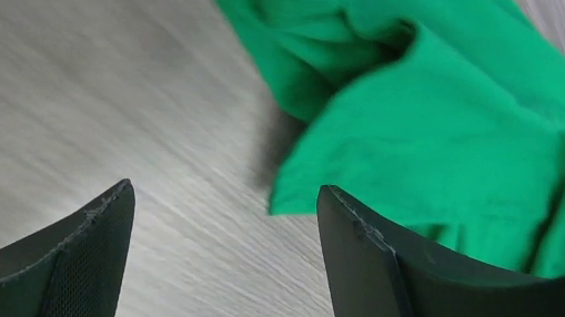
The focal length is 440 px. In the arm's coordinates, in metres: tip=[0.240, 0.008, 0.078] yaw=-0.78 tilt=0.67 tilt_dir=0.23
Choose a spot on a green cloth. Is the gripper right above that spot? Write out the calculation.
Green cloth: at (449, 116)
Spot straight below the gripper: (173, 134)
Offset right in the picture ≈ 0.155 m
Offset up in the picture ≈ -0.002 m
Picture right, in the arm's axes = (cos(yaw), sin(yaw)) = (cos(-0.78), sin(-0.78)) = (0.711, -0.703)
Picture up, in the arm's axes = (-sin(yaw), cos(yaw)) = (0.703, 0.711)
Move = offset right * picture right + offset up * picture up = 0.155 * (0.711, -0.703) + (-0.002) * (0.703, 0.711) = (0.109, -0.110) m
Target = tip + move = (0.240, 0.008) + (0.109, -0.110) = (0.349, -0.102) m
Length of the move = sqrt(0.109^2 + (-0.110)^2) = 0.155 m
Lined up (within 0.02 m)? 0.155 >= 0.02, so no
